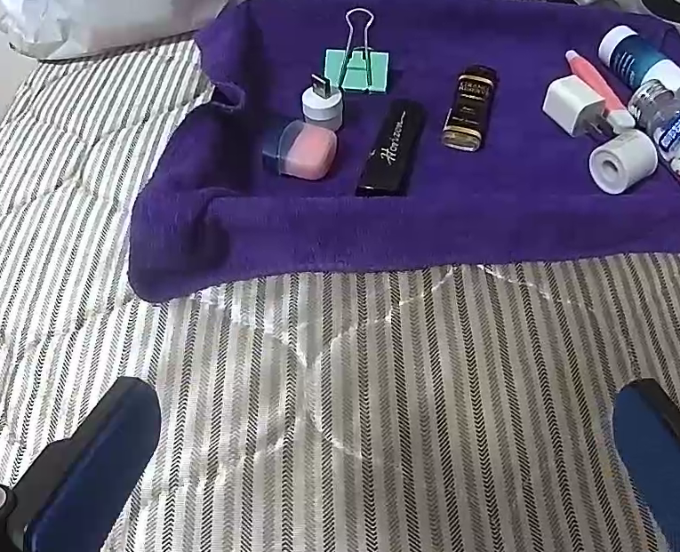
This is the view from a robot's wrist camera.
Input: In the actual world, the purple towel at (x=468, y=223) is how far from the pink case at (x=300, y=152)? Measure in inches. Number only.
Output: 4
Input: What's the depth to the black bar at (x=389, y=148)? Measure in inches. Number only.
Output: 11
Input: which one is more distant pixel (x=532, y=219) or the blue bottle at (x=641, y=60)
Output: blue bottle at (x=641, y=60)
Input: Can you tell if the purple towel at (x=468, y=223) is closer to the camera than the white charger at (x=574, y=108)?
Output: Yep.
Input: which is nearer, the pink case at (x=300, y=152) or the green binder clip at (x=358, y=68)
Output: pink case
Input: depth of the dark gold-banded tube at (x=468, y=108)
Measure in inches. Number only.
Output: 12
